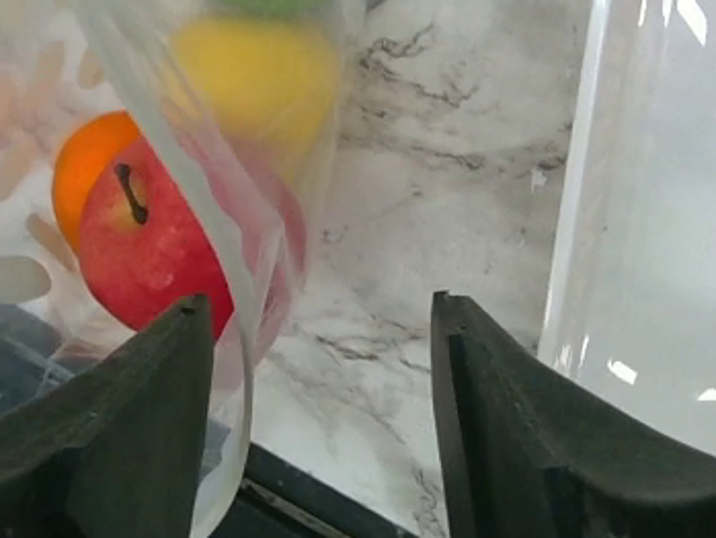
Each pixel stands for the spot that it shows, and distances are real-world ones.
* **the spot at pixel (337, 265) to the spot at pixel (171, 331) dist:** 0.25 m
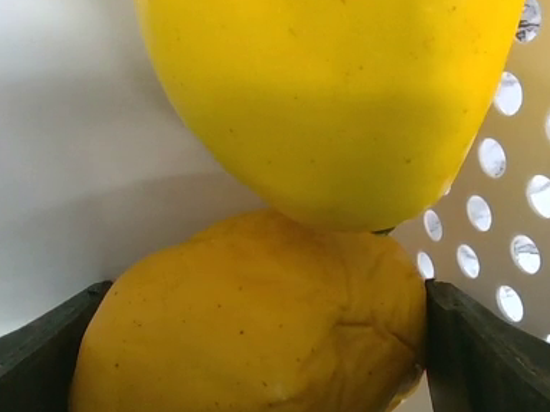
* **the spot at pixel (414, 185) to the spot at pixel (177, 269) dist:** 0.05 m
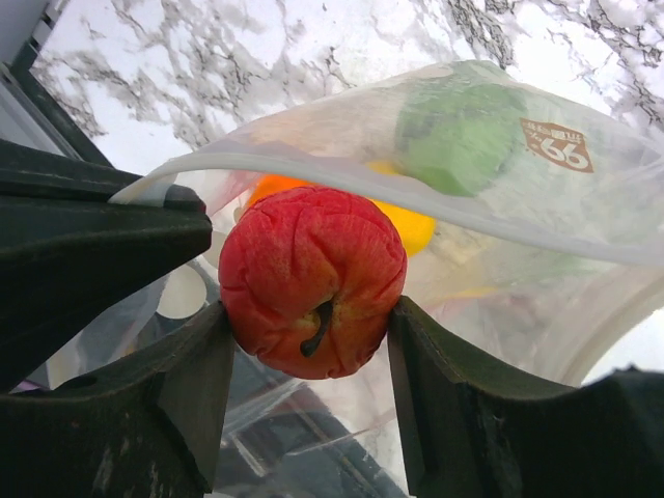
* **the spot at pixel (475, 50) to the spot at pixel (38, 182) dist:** 0.31 m
